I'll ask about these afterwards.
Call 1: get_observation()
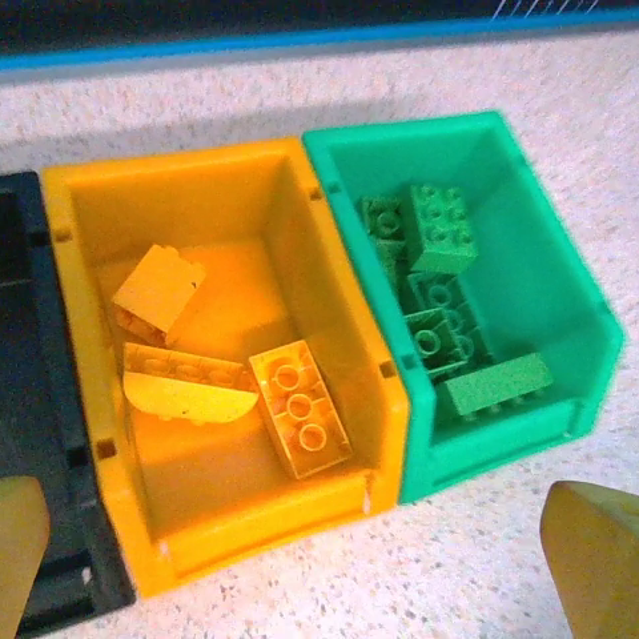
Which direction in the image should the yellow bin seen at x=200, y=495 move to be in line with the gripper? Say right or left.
right
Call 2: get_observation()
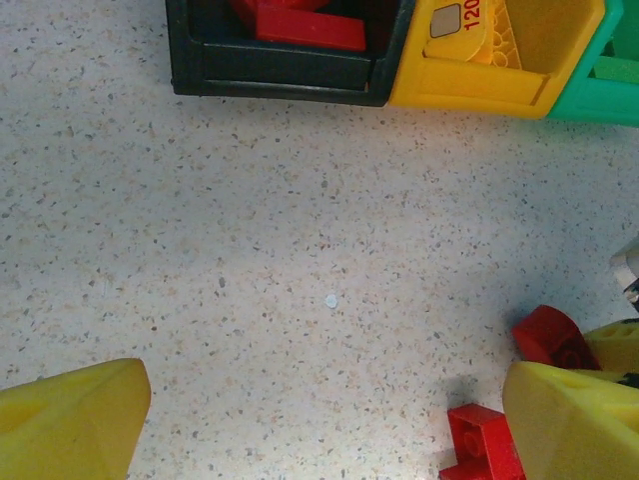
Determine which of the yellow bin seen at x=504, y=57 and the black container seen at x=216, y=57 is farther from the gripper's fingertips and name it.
yellow bin
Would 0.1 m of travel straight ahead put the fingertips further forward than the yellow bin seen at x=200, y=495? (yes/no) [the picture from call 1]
No
